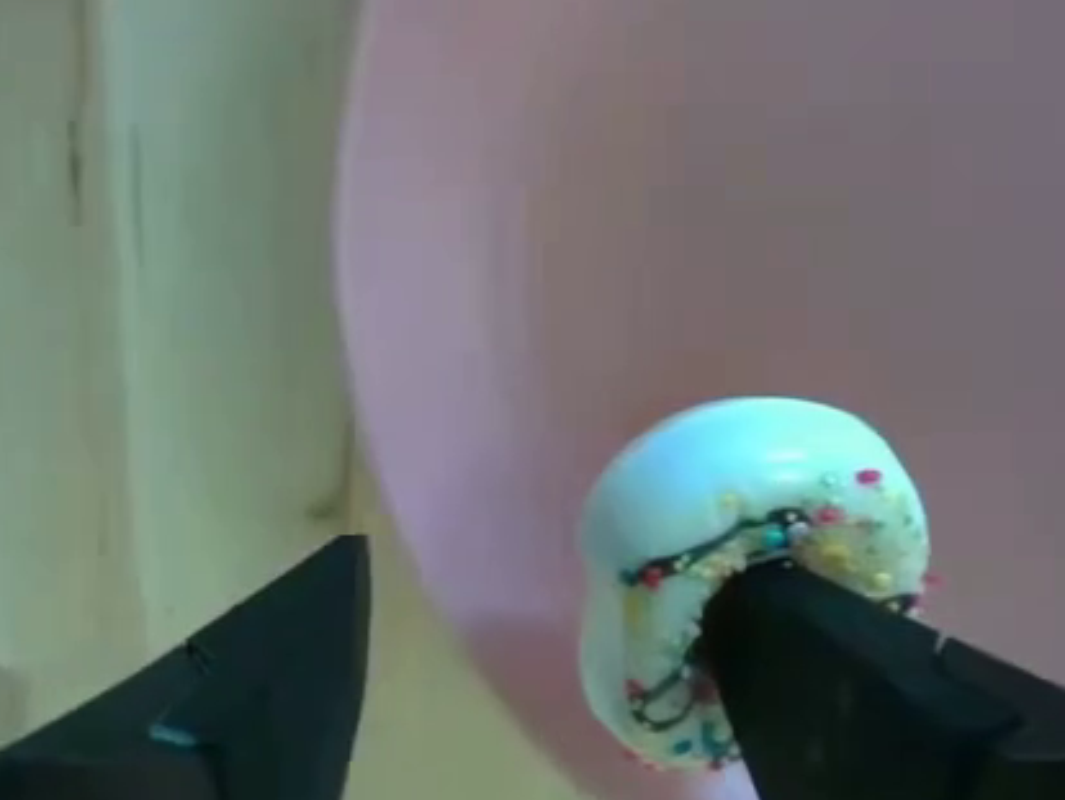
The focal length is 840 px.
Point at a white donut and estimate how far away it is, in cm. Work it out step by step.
Pixel: (762, 479)
Edge pixels: (584, 684), (878, 438)
Size in pixels = √((878 - 584)² + (684 - 438)²) = 383 px
Real size ≈ 4.4 cm
Depth = focal length · real size / size in pixels = 840 · 4.4 / 383 = 9.7 cm
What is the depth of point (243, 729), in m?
0.060
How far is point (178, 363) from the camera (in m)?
0.151
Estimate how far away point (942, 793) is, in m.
0.063
